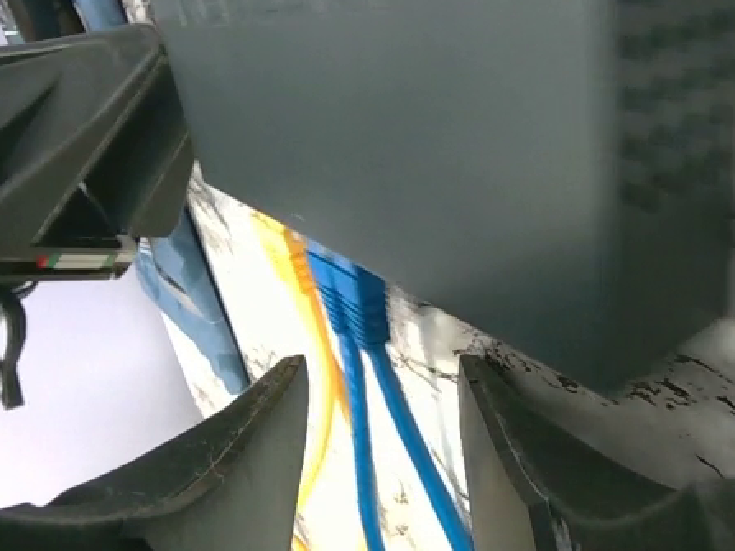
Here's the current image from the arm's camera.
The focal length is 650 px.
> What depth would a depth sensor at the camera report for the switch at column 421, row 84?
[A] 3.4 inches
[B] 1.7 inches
A
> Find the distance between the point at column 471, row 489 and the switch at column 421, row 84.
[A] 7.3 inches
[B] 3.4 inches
B
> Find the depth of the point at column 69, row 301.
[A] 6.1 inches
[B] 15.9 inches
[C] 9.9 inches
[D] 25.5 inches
D
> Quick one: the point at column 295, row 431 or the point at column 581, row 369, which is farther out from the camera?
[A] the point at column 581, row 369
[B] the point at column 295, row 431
B
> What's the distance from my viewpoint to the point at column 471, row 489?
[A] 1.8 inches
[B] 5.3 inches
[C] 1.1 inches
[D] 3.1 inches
B
